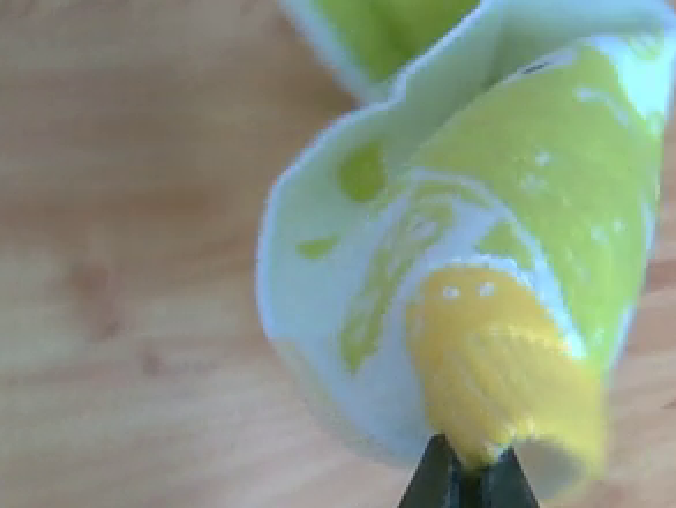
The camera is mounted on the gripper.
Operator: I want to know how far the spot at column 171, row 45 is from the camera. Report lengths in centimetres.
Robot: 32.0 centimeters
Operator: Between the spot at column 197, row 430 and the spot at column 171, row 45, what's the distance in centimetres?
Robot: 13.4 centimeters
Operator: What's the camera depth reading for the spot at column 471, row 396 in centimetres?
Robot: 13.0 centimeters
